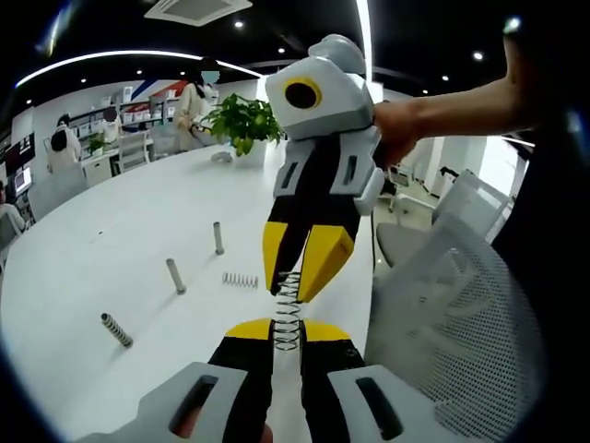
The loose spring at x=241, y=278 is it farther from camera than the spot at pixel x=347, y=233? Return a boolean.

True

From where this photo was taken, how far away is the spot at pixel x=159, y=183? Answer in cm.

61.0 cm

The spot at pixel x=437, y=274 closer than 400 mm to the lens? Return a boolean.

True

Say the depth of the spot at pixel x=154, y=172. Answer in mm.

744 mm

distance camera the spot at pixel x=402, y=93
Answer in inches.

142.4 in

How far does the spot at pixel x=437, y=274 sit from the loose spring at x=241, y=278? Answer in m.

0.277 m

